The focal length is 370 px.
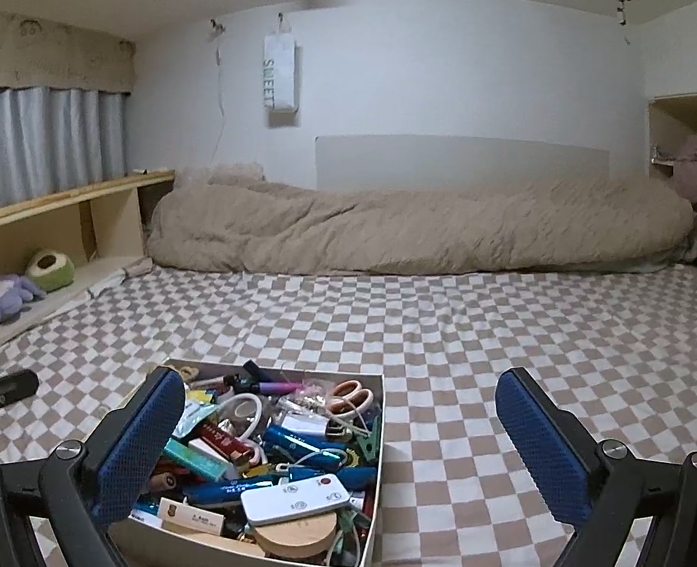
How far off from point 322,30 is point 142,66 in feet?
2.708

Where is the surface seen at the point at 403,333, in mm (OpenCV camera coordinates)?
(112, 103, 747)

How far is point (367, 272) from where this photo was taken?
1077mm

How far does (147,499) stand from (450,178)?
1.289 metres

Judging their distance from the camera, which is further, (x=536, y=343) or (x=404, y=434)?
(x=536, y=343)

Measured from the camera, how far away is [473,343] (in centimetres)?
69.4

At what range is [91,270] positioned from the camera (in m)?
1.025

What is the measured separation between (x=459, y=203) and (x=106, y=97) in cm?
146.1

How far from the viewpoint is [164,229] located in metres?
1.131

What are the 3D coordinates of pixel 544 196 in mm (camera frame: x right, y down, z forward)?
(635, -275, 1053)

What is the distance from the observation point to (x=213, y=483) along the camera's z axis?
274 millimetres

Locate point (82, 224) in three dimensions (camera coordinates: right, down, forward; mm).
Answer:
(-984, -206, 1095)

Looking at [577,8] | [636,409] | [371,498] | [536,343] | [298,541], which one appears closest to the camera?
[298,541]

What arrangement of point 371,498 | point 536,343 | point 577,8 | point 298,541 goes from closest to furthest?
point 298,541 < point 371,498 < point 536,343 < point 577,8

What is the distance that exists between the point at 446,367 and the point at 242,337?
1.360 feet

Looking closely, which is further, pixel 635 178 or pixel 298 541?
pixel 635 178

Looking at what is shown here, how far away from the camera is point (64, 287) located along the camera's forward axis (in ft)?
2.836

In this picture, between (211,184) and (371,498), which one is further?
(211,184)

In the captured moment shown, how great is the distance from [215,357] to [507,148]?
1181 mm

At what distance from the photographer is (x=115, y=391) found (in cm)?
54.3

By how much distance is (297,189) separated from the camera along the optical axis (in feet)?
4.163

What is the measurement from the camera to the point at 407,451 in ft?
1.472

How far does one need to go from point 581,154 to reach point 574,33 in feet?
1.645
